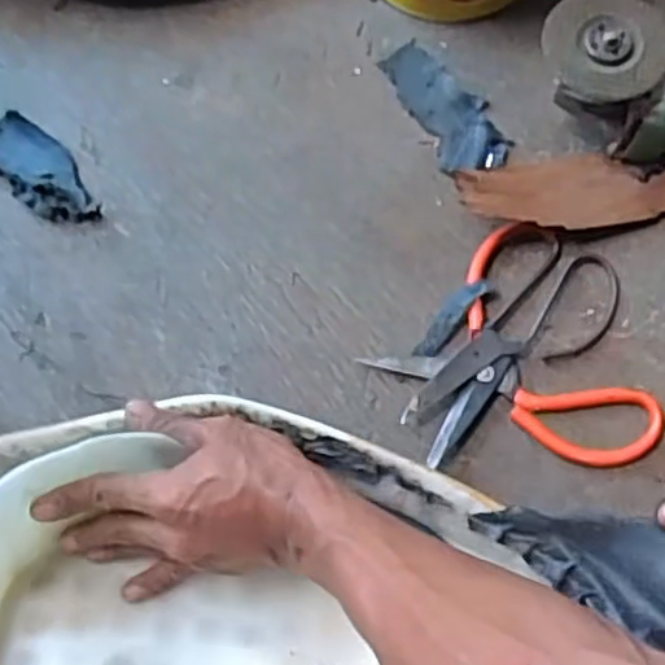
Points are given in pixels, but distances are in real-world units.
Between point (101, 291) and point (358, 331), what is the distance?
185mm

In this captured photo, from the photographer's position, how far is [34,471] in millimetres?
468

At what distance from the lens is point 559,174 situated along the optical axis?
2.023ft

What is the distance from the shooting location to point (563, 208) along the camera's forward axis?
59.7cm

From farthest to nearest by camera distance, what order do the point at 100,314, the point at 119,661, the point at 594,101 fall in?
the point at 100,314 > the point at 594,101 > the point at 119,661

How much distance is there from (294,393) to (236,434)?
12.0 cm

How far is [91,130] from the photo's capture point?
662 millimetres

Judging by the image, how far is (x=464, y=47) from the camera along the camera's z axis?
0.67 meters

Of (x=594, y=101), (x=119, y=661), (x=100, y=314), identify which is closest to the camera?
(x=119, y=661)

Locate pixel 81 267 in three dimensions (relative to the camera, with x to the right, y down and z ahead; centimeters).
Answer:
(-17.9, -4.4, 63.0)

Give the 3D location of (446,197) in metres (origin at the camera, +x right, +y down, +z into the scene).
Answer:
(0.082, -0.094, 0.631)

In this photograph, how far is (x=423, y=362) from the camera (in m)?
0.58

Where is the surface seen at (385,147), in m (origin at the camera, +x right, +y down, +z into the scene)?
(0.039, -0.132, 0.646)

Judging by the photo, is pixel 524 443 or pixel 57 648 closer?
pixel 57 648

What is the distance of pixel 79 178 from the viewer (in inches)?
25.62

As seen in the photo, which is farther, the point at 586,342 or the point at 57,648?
the point at 586,342

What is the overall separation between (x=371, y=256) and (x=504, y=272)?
3.69 inches

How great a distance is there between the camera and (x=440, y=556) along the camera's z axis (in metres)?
0.37

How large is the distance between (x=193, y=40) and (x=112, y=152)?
0.355 ft

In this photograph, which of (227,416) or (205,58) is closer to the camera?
(227,416)

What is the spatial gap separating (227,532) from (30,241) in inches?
11.68

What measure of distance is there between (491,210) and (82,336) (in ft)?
0.97

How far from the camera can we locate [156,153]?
2.144 feet
